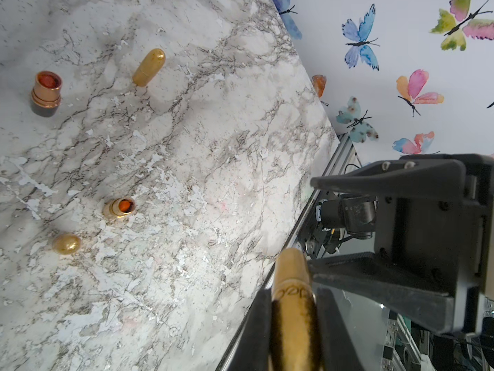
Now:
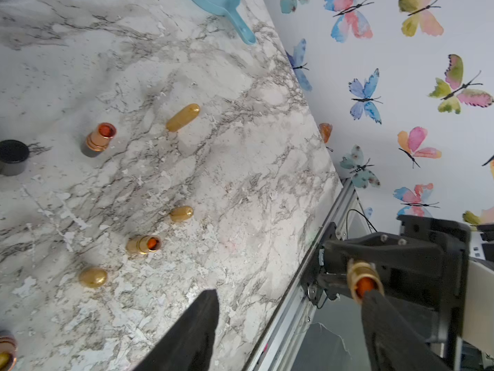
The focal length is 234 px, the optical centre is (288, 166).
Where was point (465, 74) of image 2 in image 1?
[473, 1]
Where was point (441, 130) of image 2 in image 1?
[444, 72]
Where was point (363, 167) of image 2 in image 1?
[360, 120]
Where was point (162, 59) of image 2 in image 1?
[118, 1]
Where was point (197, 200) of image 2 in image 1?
[179, 160]
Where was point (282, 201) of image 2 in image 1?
[274, 158]
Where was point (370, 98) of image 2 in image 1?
[366, 41]
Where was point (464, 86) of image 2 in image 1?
[471, 16]
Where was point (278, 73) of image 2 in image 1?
[261, 18]
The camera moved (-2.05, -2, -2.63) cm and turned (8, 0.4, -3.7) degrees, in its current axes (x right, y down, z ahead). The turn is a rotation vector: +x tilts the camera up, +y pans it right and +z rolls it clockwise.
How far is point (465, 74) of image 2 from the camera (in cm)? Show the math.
Same point in image 1: (473, 1)
Lens distortion: small, but non-square pixels can throw off triangulation
Estimated depth ~ 54.5 cm
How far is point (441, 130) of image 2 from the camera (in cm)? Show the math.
Same point in image 1: (444, 72)
Lens distortion: small, but non-square pixels can throw off triangulation
Estimated depth ~ 61.7 cm
